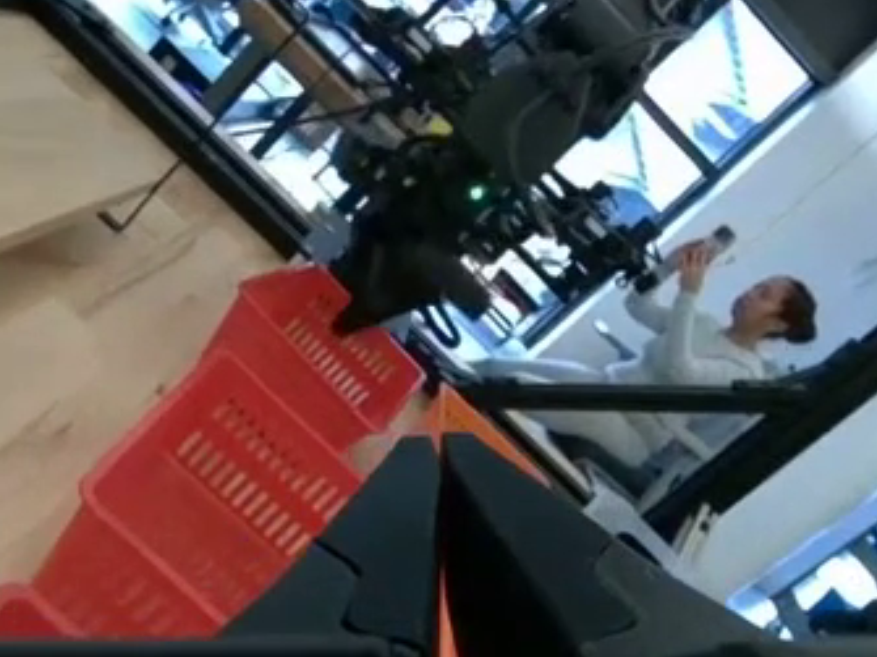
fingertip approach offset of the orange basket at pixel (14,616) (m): 0.078
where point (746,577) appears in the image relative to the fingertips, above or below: below
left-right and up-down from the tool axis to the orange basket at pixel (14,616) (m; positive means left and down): (0.097, 0.086)
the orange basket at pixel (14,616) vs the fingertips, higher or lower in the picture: lower
